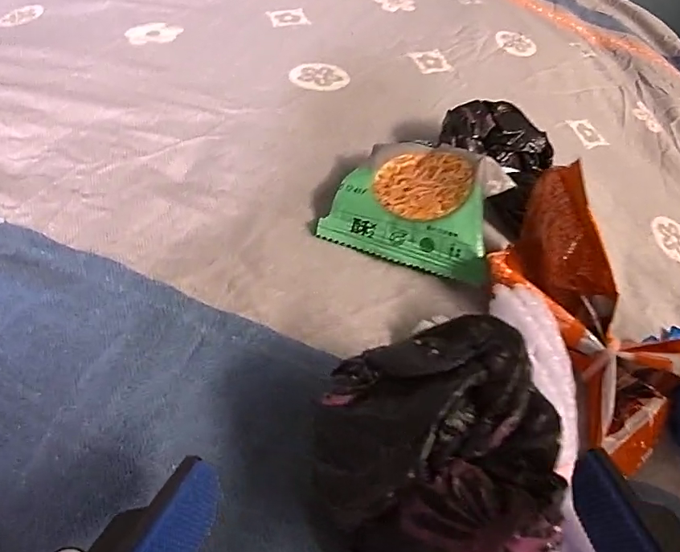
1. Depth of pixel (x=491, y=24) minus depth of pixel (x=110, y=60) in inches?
about 6.0 inches
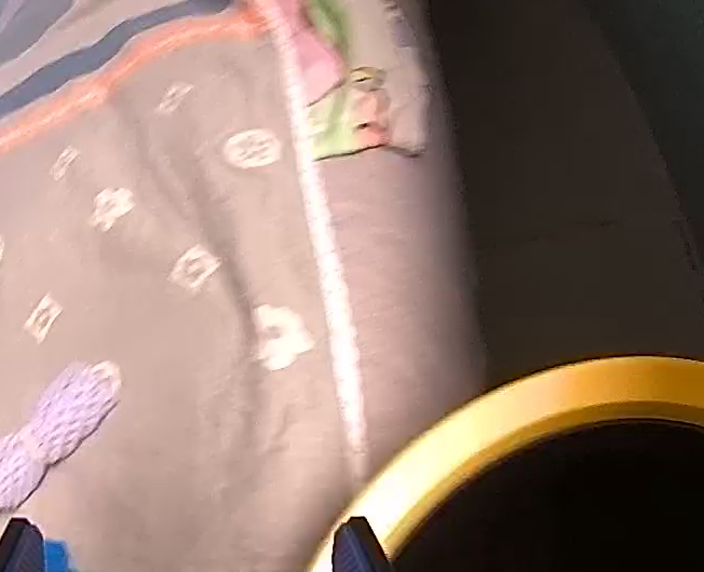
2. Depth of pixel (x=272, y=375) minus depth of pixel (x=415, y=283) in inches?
about -2.8 inches
